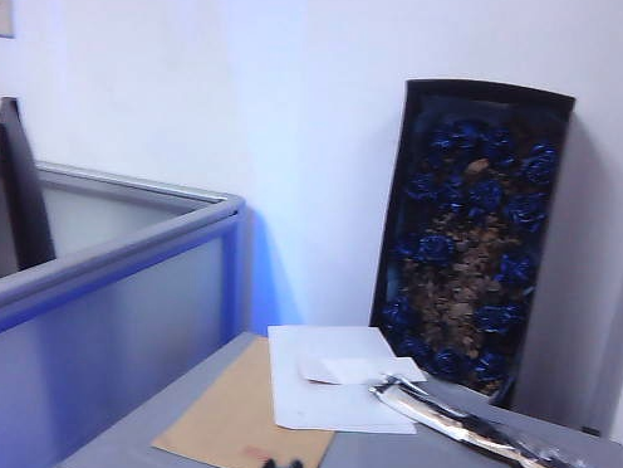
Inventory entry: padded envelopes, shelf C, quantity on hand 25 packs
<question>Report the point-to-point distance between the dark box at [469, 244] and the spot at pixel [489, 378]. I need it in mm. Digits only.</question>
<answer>180</answer>
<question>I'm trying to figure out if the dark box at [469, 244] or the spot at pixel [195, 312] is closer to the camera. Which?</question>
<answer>dark box at [469, 244]</answer>
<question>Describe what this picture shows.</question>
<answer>A grey surface beside a low partition holds papers, a tan paper item and a shiny silvery wrapper, with a dark box of blue flowers leaning against a white wall.</answer>
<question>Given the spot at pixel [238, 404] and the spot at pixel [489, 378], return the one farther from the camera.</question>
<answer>spot at pixel [489, 378]</answer>
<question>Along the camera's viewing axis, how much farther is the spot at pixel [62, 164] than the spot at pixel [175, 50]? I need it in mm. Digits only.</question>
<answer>164</answer>
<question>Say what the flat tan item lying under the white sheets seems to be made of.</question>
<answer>It seems to be made of brown paper.</answer>
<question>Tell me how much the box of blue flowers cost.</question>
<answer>I can't tell from the photo what the box of blue flowers cost.</answer>
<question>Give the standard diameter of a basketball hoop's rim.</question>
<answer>18 inches (about 46 cm)</answer>
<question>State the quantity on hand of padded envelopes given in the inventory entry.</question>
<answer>25 packs</answer>
